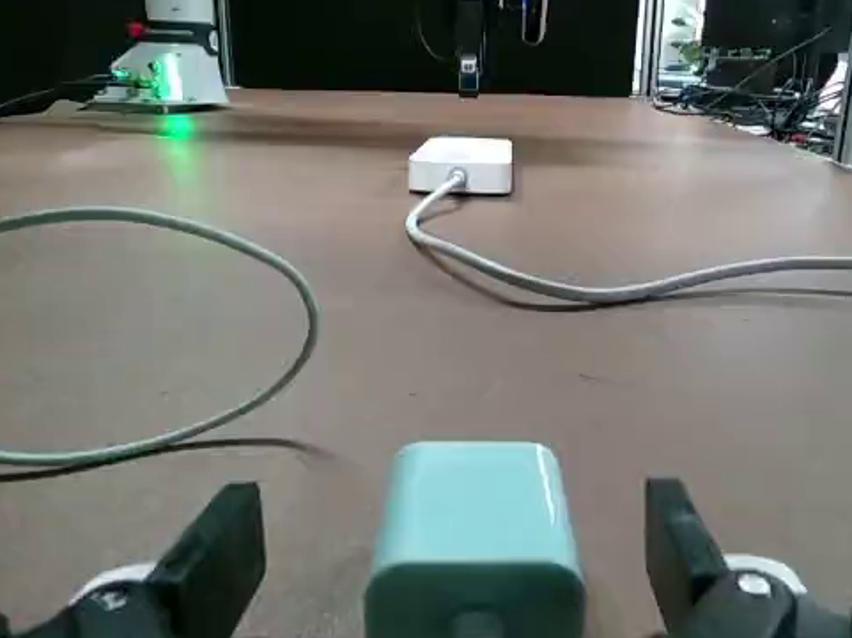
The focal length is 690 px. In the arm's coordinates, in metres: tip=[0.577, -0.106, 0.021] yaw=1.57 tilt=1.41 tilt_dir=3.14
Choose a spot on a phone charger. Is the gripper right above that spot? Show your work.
Phone charger: at (464, 529)
Spot straight below the gripper: (458, 487)
Error right in the picture ≈ 0.002 m
Error up in the picture ≈ -0.017 m
Picture right, in the arm's axes = (cos(yaw), sin(yaw)) = (cos(1.57), sin(1.57)) = (0.001, 1.000)
Picture up, in the arm's axes = (-sin(yaw), cos(yaw)) = (-1.000, 0.001)
Move = error right × picture right + error up × picture up = 0.002 × (0.001, 1.000) + (-0.017) × (-1.000, 0.001) = (0.017, 0.002) m
Goal = tip + move = (0.577, -0.106) + (0.017, 0.002) = (0.594, -0.104) m
Distance to move = √(0.017² + 0.002²) = 0.017 m
Lined up (within 0.02 m)? 0.017 < 0.02, so yes
